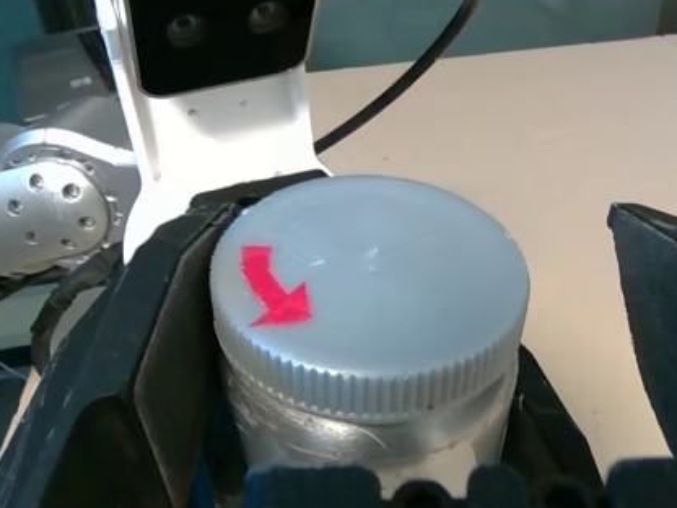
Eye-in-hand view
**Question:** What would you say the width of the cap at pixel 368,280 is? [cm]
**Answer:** 4.7

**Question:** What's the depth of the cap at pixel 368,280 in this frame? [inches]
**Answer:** 3.8

